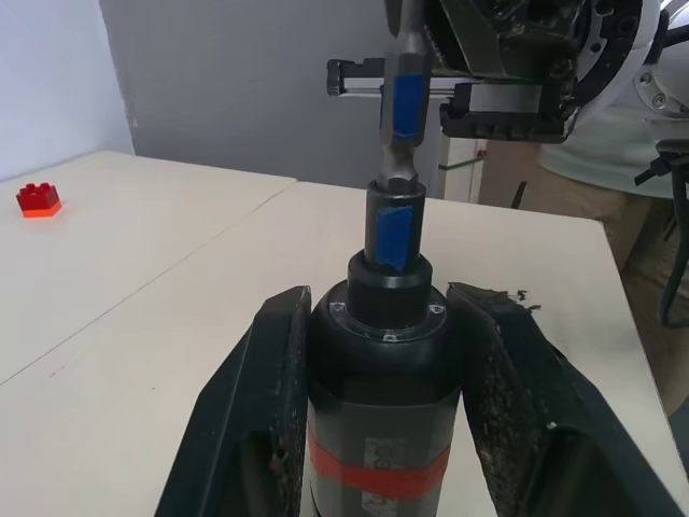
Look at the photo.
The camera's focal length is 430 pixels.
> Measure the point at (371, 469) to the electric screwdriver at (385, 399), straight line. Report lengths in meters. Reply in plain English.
The straight-line distance between the point at (371, 469) and the electric screwdriver at (385, 399) is 0.020 meters.
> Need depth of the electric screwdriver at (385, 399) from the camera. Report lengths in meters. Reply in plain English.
As far as I can tell, the electric screwdriver at (385, 399) is 0.078 meters from the camera.
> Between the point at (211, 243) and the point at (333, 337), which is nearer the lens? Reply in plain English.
Of the point at (333, 337) and the point at (211, 243), the lower depth value goes to the point at (333, 337).
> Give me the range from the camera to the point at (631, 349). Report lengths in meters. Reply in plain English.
The image puts the point at (631, 349) at a depth of 0.281 meters.
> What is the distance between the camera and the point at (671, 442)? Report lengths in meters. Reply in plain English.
In camera coordinates, the point at (671, 442) has a depth of 0.222 meters.
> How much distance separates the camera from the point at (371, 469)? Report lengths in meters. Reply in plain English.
The camera depth at the point at (371, 469) is 0.086 meters.
